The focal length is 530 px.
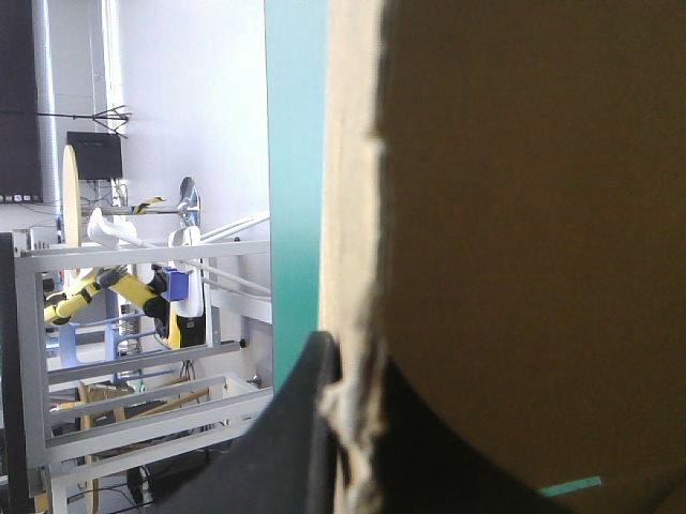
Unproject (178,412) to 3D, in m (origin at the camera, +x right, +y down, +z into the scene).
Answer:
(-0.660, 0.752, 2.197)

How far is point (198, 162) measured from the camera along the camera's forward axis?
4022 mm

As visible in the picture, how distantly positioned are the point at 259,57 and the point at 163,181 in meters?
2.107

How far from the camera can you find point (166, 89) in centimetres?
455.5

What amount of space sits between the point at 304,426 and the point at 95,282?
4127mm

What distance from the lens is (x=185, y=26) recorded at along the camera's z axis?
4070 millimetres

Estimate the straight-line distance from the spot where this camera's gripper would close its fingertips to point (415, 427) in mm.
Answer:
44

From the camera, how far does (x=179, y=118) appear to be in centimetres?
432.1

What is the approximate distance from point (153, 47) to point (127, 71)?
659 mm

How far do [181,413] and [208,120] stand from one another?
2.248m

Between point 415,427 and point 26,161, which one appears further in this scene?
point 26,161

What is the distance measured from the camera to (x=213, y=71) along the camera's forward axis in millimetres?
3663

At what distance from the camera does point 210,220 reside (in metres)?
3.870

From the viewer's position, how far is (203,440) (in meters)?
2.376

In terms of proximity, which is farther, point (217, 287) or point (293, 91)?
point (217, 287)

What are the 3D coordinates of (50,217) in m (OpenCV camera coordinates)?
(-2.748, -0.122, 5.108)

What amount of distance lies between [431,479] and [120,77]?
6026mm

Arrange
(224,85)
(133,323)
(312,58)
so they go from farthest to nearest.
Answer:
(133,323), (224,85), (312,58)

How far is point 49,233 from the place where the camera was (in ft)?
16.320

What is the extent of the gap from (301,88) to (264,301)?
2696 millimetres

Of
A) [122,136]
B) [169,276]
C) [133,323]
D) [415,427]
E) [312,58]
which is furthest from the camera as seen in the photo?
[122,136]

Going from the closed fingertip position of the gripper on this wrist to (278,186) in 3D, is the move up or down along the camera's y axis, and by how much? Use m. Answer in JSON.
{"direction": "up", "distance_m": 0.082}

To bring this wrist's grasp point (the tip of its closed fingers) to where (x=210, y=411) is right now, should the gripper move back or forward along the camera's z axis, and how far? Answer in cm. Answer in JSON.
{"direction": "forward", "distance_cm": 215.4}

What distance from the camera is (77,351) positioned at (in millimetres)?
4363

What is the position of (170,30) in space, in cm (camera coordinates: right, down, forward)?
(-137.2, -164.1, 436.9)

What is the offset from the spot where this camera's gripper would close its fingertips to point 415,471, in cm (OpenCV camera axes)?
(0.8, -0.2, -5.4)

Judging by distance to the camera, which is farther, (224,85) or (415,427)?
(224,85)
